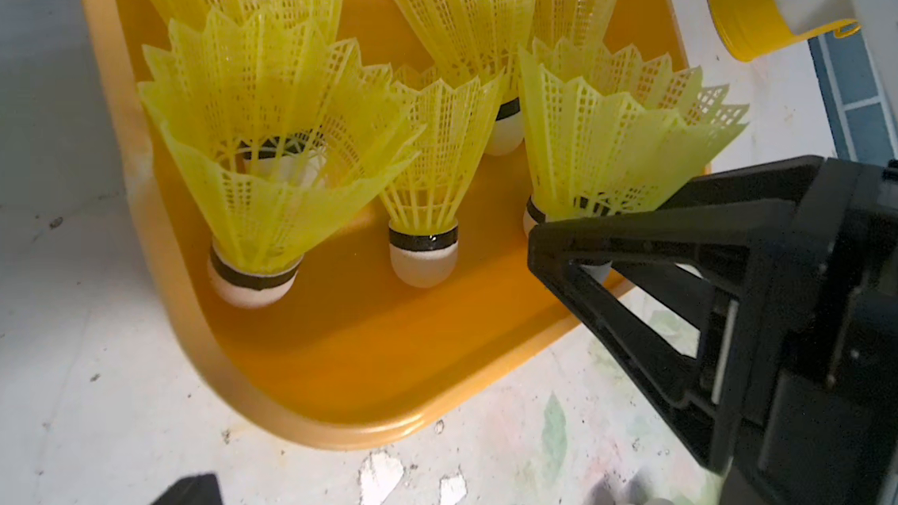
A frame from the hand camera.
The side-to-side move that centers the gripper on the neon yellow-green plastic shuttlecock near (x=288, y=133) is 6 cm to the left.
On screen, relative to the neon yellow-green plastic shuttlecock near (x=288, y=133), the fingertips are lower.
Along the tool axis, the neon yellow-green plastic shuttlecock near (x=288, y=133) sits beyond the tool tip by 9 cm.
